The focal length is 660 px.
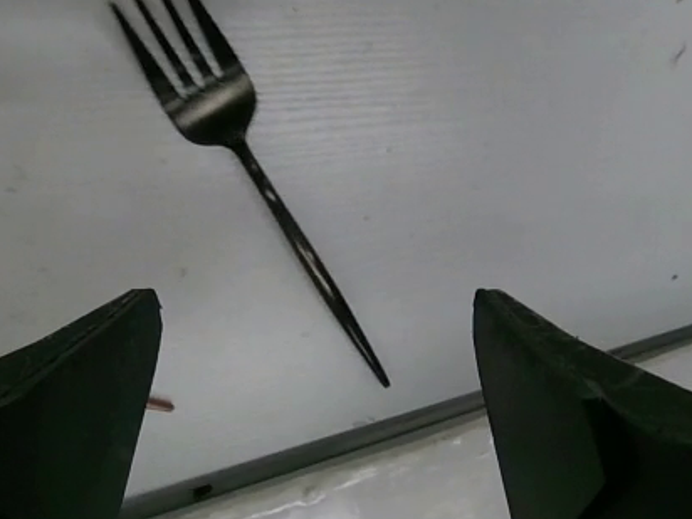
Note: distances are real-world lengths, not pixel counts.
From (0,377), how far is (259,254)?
147 mm

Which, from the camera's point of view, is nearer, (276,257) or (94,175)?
(94,175)

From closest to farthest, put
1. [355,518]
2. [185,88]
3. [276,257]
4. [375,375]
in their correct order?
1. [185,88]
2. [276,257]
3. [375,375]
4. [355,518]

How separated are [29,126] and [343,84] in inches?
3.73

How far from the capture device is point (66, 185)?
192 millimetres

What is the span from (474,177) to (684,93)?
107mm

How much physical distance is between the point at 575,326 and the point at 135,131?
10.25 inches

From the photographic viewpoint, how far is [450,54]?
0.725 ft

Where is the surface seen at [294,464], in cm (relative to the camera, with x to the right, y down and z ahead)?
(-2.5, 10.0, 32.4)

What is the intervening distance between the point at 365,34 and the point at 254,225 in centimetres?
7.5

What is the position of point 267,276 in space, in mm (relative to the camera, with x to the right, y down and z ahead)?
(-29, 6, 246)

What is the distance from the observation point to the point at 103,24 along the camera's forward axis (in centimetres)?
16.9

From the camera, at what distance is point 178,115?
192mm

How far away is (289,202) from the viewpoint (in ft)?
0.75

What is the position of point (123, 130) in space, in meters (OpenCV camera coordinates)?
(-0.065, -0.038, 0.189)

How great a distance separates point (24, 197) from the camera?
189 mm

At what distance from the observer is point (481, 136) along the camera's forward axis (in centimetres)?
24.9

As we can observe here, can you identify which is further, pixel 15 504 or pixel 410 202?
pixel 410 202

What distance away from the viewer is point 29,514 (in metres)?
0.09

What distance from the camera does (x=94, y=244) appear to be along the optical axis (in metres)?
0.21

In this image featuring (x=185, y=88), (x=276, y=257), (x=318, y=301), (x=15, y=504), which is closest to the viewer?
(x=15, y=504)

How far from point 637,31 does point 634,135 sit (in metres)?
0.05

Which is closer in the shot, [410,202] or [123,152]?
[123,152]
